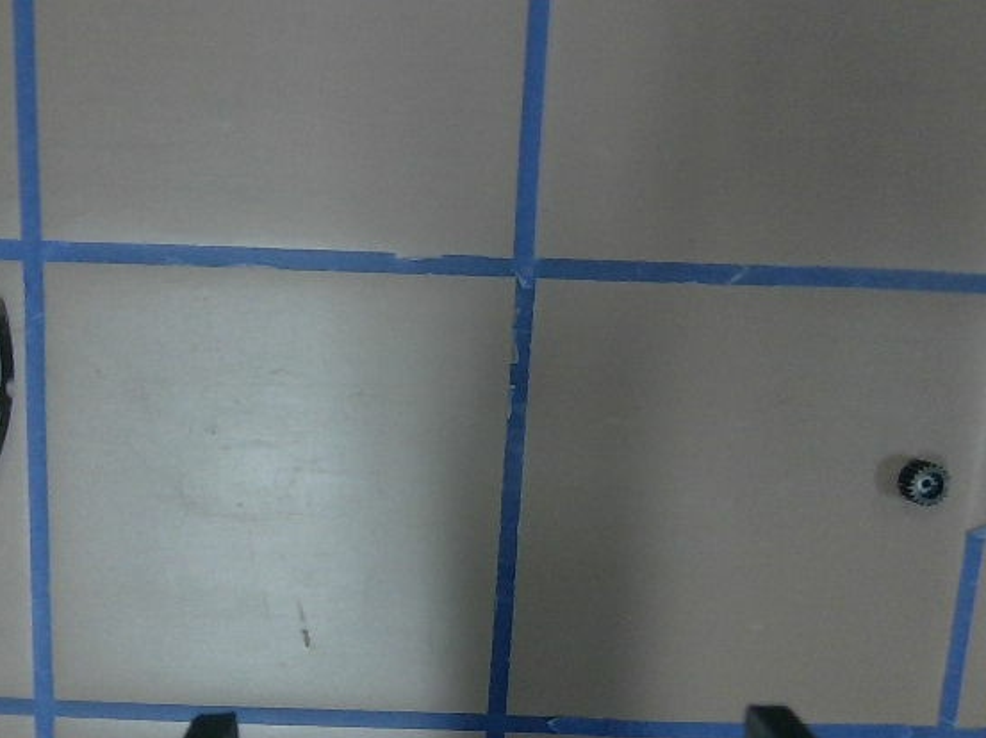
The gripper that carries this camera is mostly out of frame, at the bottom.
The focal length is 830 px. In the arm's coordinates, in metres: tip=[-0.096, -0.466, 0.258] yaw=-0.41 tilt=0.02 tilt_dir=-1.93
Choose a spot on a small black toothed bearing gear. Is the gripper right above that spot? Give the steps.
Small black toothed bearing gear: at (922, 483)
Spot straight below the gripper: (449, 473)
Error right in the picture ≈ 0.239 m
Error up in the picture ≈ -0.011 m
Picture right, in the arm's axes = (cos(yaw), sin(yaw)) = (cos(-0.41), sin(-0.41)) = (0.917, -0.399)
Picture up, in the arm's axes = (-sin(yaw), cos(yaw)) = (0.399, 0.917)
Move = error right × picture right + error up × picture up = 0.239 × (0.917, -0.399) + (-0.011) × (0.399, 0.917) = (0.215, -0.105) m
New position = tip + move = (-0.096, -0.466) + (0.215, -0.105) = (0.119, -0.571) m
Length of the move = √(0.215² + (-0.105)²) = 0.239 m
Lined up (within 0.02 m)? 0.239 ≥ 0.02, so no
